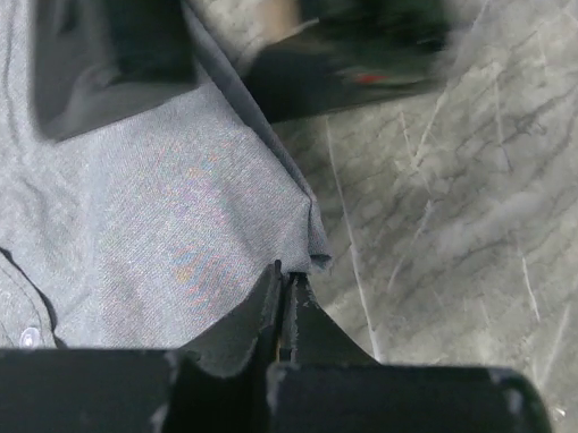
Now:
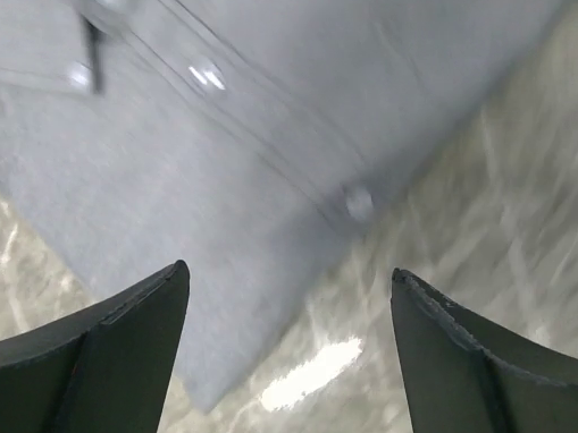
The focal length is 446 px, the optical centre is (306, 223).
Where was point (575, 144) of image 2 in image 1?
[413, 147]
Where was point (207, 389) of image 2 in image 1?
hidden
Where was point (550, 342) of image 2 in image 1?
[385, 345]
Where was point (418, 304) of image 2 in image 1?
on the gripper
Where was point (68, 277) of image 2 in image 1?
out of view
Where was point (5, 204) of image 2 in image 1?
out of view
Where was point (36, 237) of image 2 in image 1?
out of view
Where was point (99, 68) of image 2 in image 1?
out of view
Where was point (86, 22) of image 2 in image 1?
out of view
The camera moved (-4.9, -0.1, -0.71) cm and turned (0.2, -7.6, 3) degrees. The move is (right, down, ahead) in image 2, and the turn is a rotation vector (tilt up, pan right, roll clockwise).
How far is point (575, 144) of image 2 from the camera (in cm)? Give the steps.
In image 1: (413, 147)
Lens distortion: small
Corrected for the turn = (413, 147) rotated by (-0.2, 7.6, -3) degrees = (474, 138)
Disparity in x = 474 - 575 = -101 px
Pixels from centre = 474 - 306 = 168 px
Depth = (focal length * move right - pixels from centre * move ahead) / disparity = (446 * (-4.9) - 168 * (-0.71)) / (-101) = (-2185.4 - (-119.28)) / (-101) = -2066.12 / (-101) = 20.5 cm
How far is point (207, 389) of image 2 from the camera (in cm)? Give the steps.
In image 1: hidden, so can't triangulate
Depth by eye ~ 23.1 cm
